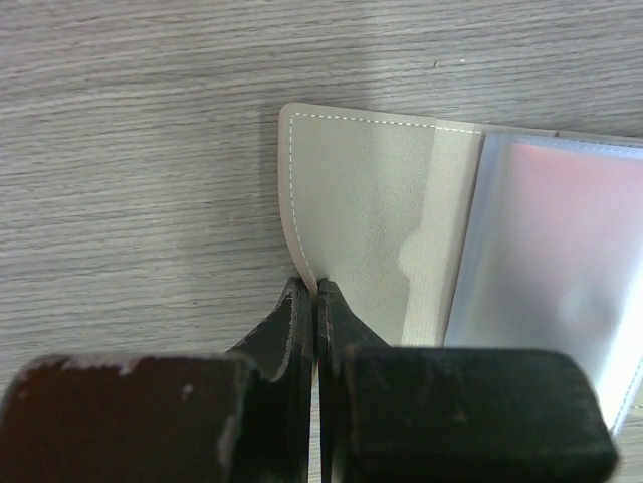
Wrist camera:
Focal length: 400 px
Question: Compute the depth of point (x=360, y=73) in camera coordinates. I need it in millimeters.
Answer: 138 millimeters

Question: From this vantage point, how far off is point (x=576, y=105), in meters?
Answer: 0.143 meters

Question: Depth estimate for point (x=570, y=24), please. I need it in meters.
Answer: 0.136 meters

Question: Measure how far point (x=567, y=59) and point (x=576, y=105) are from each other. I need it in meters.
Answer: 0.016 meters

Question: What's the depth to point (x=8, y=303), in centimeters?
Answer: 15.4 centimeters

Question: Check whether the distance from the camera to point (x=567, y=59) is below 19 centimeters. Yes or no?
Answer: Yes

